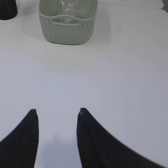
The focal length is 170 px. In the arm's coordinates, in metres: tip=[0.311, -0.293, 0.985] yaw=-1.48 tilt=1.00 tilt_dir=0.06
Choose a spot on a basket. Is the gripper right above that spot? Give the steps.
Basket: at (66, 33)
Where the gripper would land: (50, 158)
Gap right in the image ≈ 0.041 m
Gap up in the image ≈ 0.297 m
Image right, in the arm's axes = (cos(yaw), sin(yaw)) = (cos(-1.48), sin(-1.48)) = (0.091, -0.996)
Image up, in the arm's axes = (-sin(yaw), cos(yaw)) = (0.996, 0.091)
Move = gap right · image right + gap up · image up = 0.041 · (0.091, -0.996) + 0.297 · (0.996, 0.091) = (0.300, -0.014) m
Target = tip + move = (0.311, -0.293) + (0.300, -0.014) = (0.611, -0.307) m
Distance to move = √(0.300² + (-0.014)²) = 0.300 m
Lined up (within 0.02 m)? 0.300 ≥ 0.02, so no
